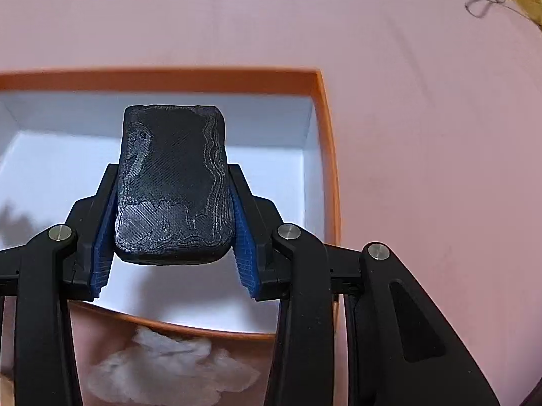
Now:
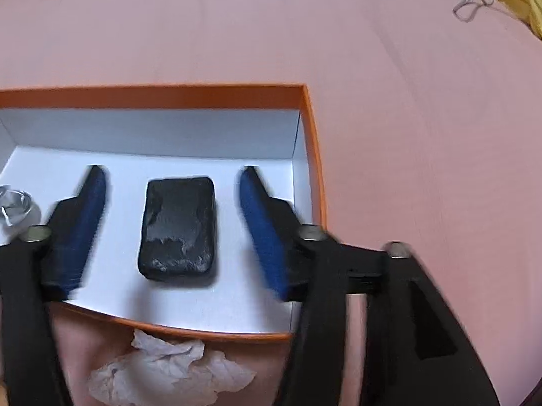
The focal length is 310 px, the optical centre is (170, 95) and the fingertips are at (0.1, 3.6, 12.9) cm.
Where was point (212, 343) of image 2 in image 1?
[218, 341]
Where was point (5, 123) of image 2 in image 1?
[8, 107]
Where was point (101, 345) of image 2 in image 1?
[100, 339]
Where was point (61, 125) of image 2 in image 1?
[67, 110]
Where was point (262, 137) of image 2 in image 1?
[273, 124]
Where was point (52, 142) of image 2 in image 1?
[57, 127]
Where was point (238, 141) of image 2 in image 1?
[248, 127]
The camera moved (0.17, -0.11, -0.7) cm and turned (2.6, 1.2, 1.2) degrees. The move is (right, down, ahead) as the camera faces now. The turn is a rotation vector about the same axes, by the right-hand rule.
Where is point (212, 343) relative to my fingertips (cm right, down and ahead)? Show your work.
Match in image 1: (218, 341)
Lens distortion: too large to triangulate
Estimated depth ≈ 11.7 cm
Right of the camera ≈ 2.1 cm
Down from the camera ≈ 12.5 cm
Offset = (right, down, depth) - fingertips = (2.1, 12.5, 11.7) - (0.1, 3.6, 12.9) = (2.0, 8.9, -1.2) cm
Would closing now pinch that exact spot? no
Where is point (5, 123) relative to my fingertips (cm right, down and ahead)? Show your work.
Match in image 1: (8, 107)
Lens distortion: too large to triangulate
Estimated depth ≈ 23.9 cm
Right of the camera ≈ -14.3 cm
Down from the camera ≈ 2.4 cm
Offset = (right, down, depth) - fingertips = (-14.3, 2.4, 23.9) - (0.1, 3.6, 12.9) = (-14.4, -1.2, 11.0) cm
Would closing now pinch that exact spot? no
